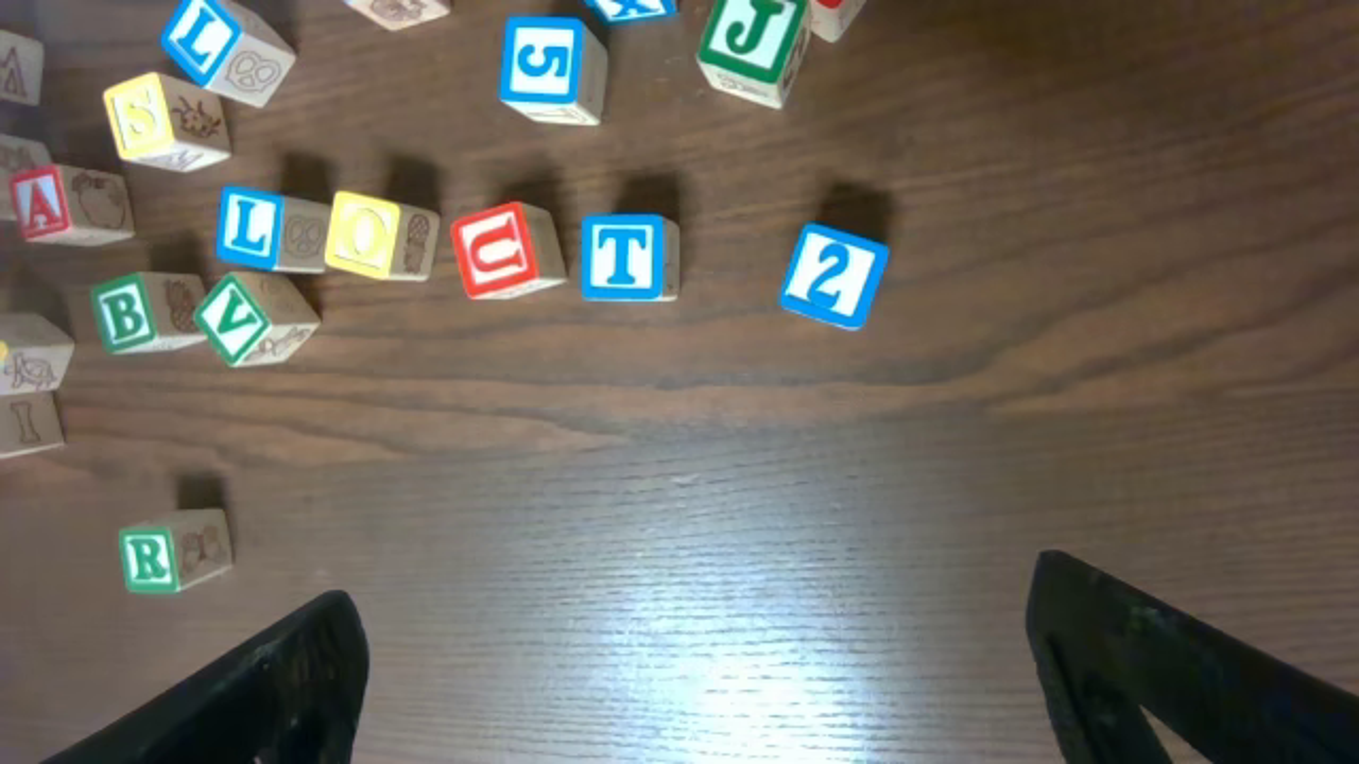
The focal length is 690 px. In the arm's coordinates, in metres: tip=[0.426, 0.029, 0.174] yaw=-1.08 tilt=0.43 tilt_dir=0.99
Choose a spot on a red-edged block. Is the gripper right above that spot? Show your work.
Red-edged block: at (506, 247)
Where the gripper would land: (772, 442)
Gap right in the image ≈ -0.097 m
Gap up in the image ≈ 0.075 m
Image right, in the arm's axes = (cos(yaw), sin(yaw)) = (cos(-1.08), sin(-1.08)) = (0.471, -0.882)
Image up, in the arm's axes = (-sin(yaw), cos(yaw)) = (0.882, 0.471)
Move = gap right * image right + gap up * image up = -0.097 * (0.471, -0.882) + 0.075 * (0.882, 0.471) = (0.020, 0.121) m
Goal = tip + move = (0.426, 0.029) + (0.020, 0.121) = (0.446, 0.150) m
Distance to move = sqrt(0.020^2 + 0.121^2) = 0.123 m
Lined up (within 0.02 m)? 0.123 >= 0.02, so no
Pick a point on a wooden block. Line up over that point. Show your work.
Wooden block: at (177, 544)
Where the gripper would land: (772, 442)
Gap right in the image ≈ -0.265 m
Gap up in the image ≈ -0.053 m
Image right, in the arm's axes = (cos(yaw), sin(yaw)) = (cos(-1.08), sin(-1.08)) = (0.471, -0.882)
Image up, in the arm's axes = (-sin(yaw), cos(yaw)) = (0.882, 0.471)
Move = gap right * image right + gap up * image up = -0.265 * (0.471, -0.882) + (-0.053) * (0.882, 0.471) = (-0.172, 0.209) m
Goal = tip + move = (0.426, 0.029) + (-0.172, 0.209) = (0.254, 0.238) m
Distance to move = sqrt((-0.172)^2 + 0.209^2) = 0.271 m
Lined up to begin with (within 0.02 m)? 0.271 >= 0.02, so no
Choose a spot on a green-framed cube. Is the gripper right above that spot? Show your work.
Green-framed cube: at (757, 35)
Where the gripper would land: (772, 442)
Gap right in the image ≈ -0.005 m
Gap up in the image ≈ 0.143 m
Image right, in the arm's axes = (cos(yaw), sin(yaw)) = (cos(-1.08), sin(-1.08)) = (0.471, -0.882)
Image up, in the arm's axes = (-sin(yaw), cos(yaw)) = (0.882, 0.471)
Move = gap right * image right + gap up * image up = -0.005 * (0.471, -0.882) + 0.143 * (0.882, 0.471) = (0.124, 0.072) m
Goal = tip + move = (0.426, 0.029) + (0.124, 0.072) = (0.550, 0.101) m
Distance to move = sqrt(0.124^2 + 0.072^2) = 0.143 m
Lined up (within 0.02 m)? 0.143 >= 0.02, so no
